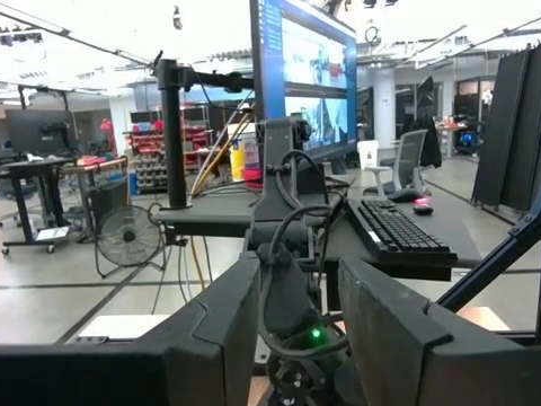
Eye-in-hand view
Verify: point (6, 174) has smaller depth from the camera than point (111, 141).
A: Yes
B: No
A
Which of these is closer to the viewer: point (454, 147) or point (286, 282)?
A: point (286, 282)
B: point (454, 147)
A
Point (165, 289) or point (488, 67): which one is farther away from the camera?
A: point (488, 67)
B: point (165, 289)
A
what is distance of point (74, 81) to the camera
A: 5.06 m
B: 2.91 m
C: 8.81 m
A
